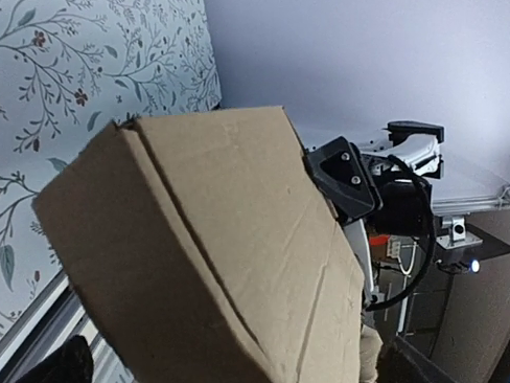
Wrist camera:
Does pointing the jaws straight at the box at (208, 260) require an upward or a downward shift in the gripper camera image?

up

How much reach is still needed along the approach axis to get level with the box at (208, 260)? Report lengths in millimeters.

7

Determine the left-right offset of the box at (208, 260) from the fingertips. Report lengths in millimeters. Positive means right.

-7

